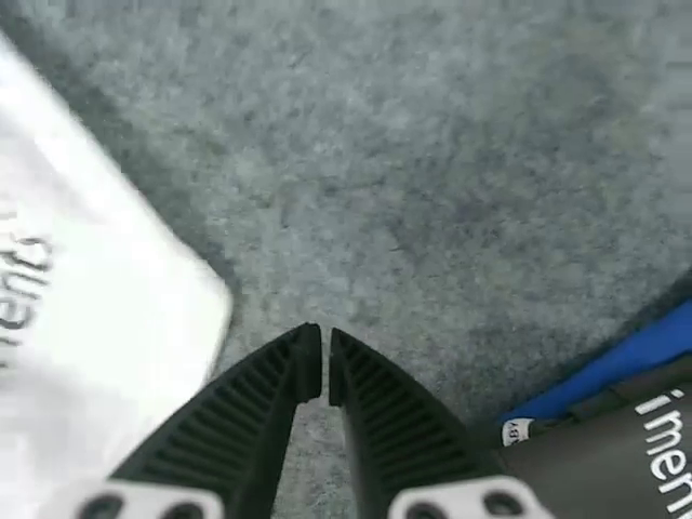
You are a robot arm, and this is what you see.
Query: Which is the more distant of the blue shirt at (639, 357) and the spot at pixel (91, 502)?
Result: The blue shirt at (639, 357)
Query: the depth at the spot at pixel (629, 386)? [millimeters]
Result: Roughly 181 mm
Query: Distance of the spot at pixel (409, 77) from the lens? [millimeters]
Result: Roughly 174 mm
